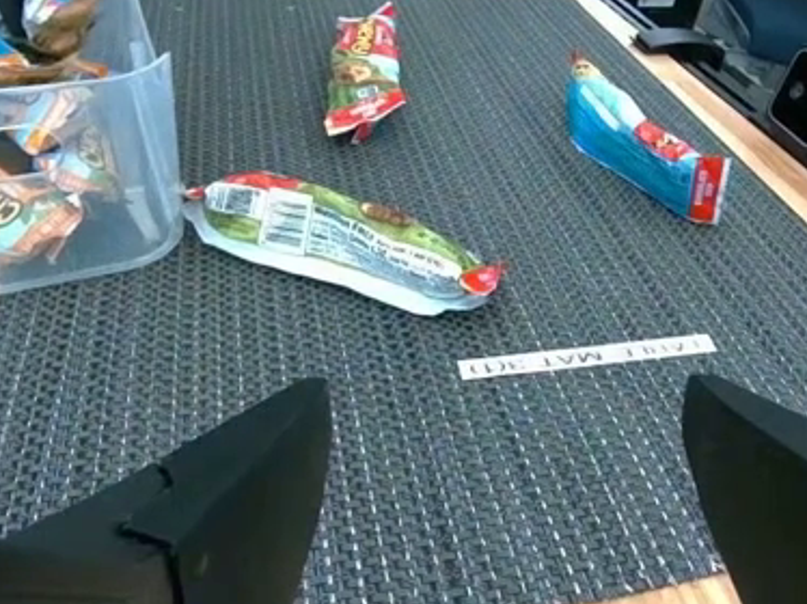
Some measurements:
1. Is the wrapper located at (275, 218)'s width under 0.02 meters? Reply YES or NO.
NO
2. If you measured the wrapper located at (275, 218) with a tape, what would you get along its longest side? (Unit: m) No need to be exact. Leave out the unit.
0.13
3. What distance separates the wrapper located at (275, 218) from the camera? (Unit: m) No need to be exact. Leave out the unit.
0.28
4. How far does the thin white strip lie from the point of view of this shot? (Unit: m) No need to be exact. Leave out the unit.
0.28
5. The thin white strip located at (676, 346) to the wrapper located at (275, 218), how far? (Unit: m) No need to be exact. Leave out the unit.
0.17
